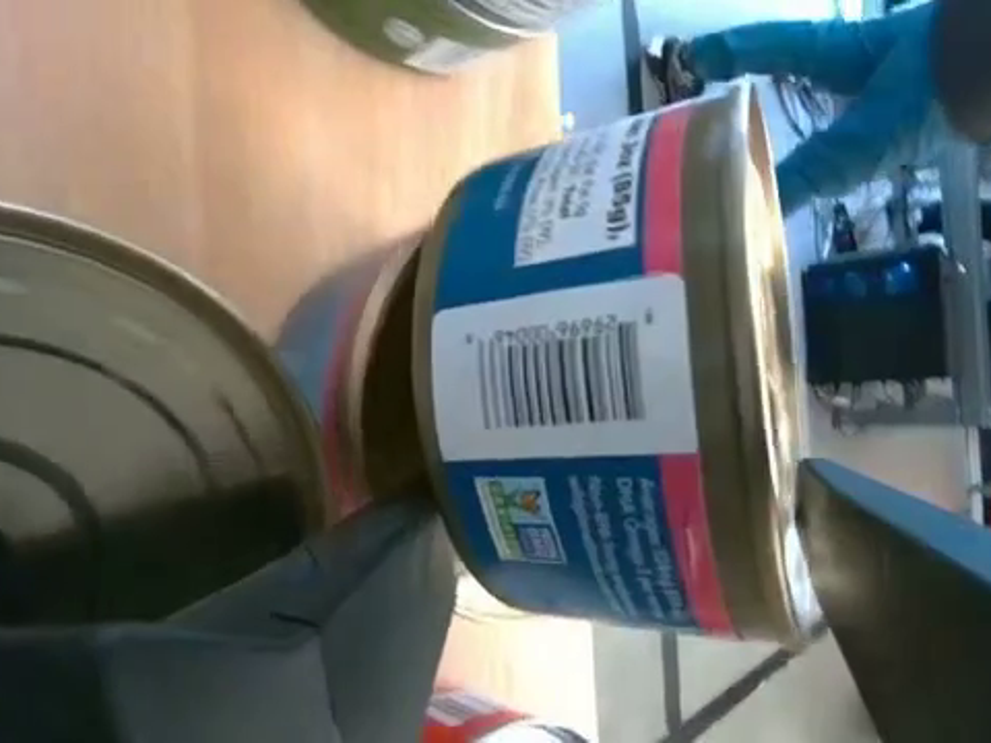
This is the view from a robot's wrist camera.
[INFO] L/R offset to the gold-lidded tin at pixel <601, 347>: left 7 millimetres
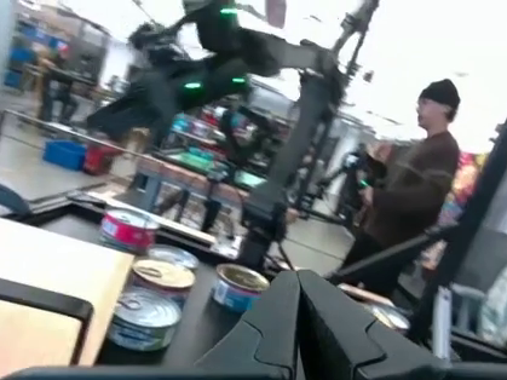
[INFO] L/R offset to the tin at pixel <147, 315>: left 141 millimetres
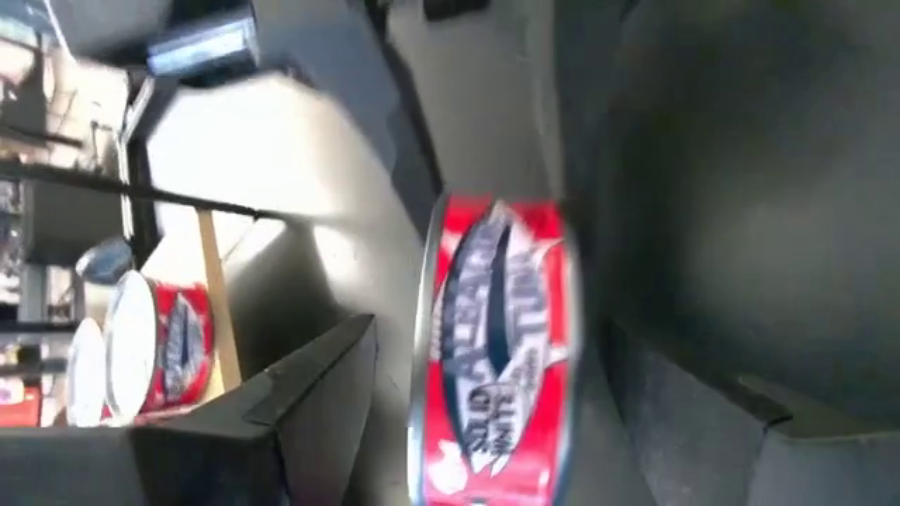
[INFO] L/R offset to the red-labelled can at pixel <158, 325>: left 171 millimetres
